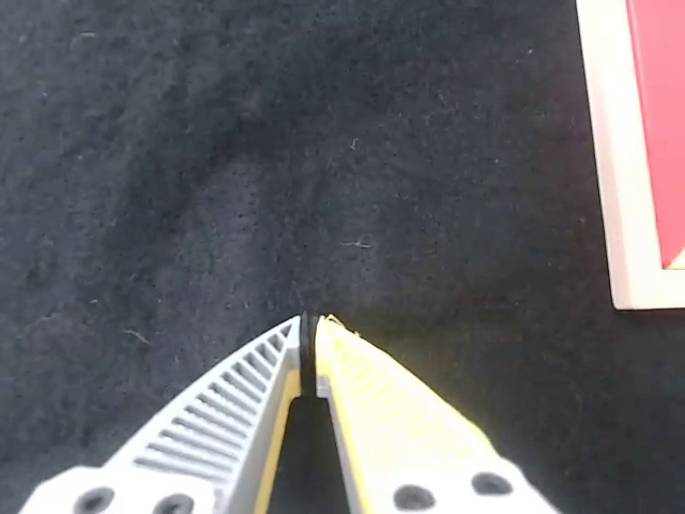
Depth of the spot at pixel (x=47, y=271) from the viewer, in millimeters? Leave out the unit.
137
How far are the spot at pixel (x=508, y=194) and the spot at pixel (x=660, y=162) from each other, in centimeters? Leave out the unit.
4.3
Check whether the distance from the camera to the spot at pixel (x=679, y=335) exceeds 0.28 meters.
No
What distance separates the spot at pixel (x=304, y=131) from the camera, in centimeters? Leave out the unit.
14.3
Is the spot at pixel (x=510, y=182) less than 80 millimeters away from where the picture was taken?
No
